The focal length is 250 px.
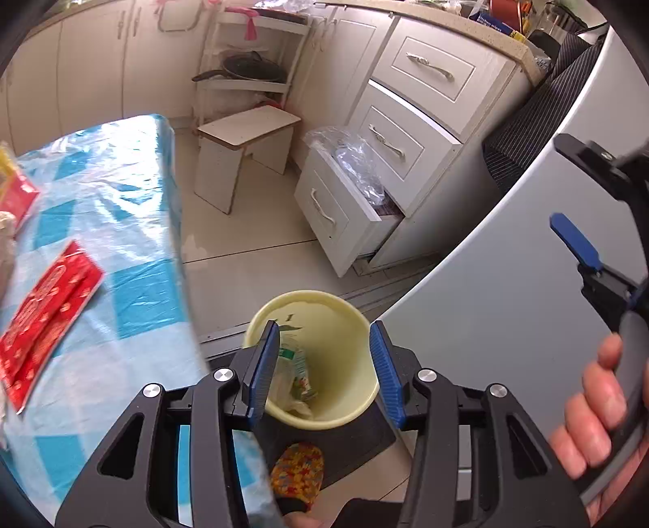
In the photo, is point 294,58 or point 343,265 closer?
point 343,265

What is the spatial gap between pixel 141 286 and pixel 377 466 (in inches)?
24.89

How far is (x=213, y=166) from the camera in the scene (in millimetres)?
670

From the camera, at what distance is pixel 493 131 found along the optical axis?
0.368 metres

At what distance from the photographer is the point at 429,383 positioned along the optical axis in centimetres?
7.1

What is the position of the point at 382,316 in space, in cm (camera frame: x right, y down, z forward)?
(11.5, 10.1, 46.8)

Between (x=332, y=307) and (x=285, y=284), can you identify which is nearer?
(x=332, y=307)

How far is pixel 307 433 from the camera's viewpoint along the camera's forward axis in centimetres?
46.3

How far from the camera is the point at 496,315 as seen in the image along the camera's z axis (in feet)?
0.910

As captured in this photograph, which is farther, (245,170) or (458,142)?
(245,170)

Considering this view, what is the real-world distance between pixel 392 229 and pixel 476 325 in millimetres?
364

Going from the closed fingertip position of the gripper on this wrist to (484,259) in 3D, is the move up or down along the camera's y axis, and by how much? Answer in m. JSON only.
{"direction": "up", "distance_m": 0.041}

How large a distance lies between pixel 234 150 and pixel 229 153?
0.022m

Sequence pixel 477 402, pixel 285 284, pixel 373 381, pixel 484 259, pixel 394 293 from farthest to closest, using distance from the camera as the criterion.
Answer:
pixel 394 293 > pixel 285 284 > pixel 373 381 > pixel 484 259 > pixel 477 402

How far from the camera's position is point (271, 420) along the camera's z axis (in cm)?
45.6

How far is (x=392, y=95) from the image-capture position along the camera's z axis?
1.592 feet

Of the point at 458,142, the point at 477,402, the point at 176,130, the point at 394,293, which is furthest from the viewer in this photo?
the point at 176,130

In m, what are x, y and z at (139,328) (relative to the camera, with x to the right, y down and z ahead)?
(-0.122, 0.043, 0.129)

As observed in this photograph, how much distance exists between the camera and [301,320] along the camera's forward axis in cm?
46.2

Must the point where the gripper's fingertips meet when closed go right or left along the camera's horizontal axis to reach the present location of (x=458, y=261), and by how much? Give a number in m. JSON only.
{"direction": "right", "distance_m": 0.190}

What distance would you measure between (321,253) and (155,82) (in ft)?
3.468

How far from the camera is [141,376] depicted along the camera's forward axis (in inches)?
4.44

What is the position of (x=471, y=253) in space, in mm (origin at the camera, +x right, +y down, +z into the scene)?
(201, -14, 294)

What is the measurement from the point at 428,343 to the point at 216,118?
1.059m

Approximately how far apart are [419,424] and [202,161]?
0.823m

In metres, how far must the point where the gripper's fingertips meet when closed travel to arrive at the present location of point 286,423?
0.224

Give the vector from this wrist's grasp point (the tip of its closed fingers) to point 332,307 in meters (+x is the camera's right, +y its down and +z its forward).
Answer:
(0.017, 0.038, 0.291)
